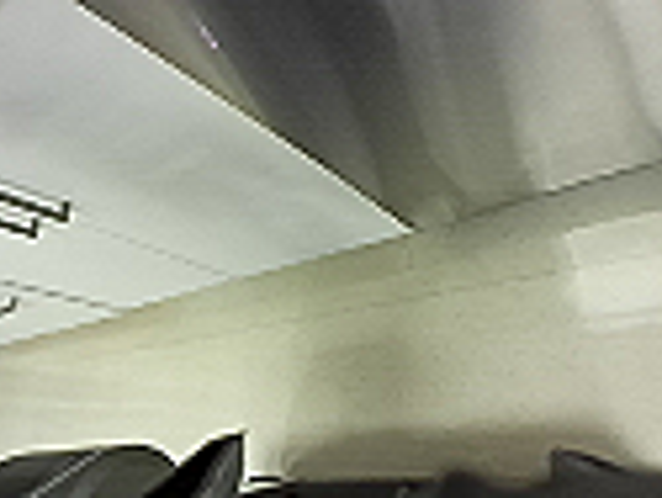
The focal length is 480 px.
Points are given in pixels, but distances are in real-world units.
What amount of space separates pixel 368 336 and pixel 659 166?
58.7cm

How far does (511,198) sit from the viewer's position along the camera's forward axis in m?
0.773

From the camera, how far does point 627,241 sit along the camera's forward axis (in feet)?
2.523

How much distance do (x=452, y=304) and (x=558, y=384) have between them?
0.723 ft

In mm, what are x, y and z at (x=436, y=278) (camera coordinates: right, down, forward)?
(207, 57, 939)

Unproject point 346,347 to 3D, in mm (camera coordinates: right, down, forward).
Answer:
(33, 208, 1016)

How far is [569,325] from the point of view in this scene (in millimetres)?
785

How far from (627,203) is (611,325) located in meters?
0.200

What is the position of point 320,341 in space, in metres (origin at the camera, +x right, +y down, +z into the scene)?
(-0.024, 0.206, 1.061)

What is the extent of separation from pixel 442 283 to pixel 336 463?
16.28 inches

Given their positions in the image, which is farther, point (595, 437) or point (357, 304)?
point (357, 304)

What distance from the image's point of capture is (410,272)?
38.51 inches

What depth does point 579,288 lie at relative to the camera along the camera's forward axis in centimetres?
79.1

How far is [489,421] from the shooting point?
2.662ft

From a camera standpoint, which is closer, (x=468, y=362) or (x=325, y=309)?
(x=468, y=362)

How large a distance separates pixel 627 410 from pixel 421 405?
32.5 centimetres

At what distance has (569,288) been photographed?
798 millimetres

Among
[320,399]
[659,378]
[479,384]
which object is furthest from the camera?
[320,399]

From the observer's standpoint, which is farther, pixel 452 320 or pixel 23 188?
pixel 452 320

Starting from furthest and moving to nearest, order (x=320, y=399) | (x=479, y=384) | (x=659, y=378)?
(x=320, y=399) > (x=479, y=384) > (x=659, y=378)

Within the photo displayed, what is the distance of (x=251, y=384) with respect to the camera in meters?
1.151

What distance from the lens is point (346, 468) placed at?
0.932m

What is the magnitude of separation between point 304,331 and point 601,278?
0.607 meters
